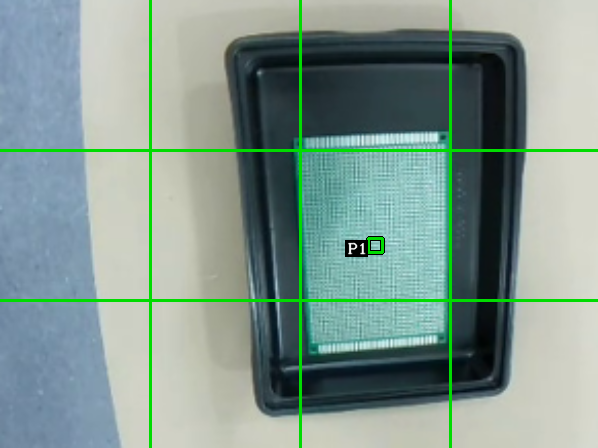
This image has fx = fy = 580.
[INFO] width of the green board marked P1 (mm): 79
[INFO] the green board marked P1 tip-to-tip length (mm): 118
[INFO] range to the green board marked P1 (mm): 301
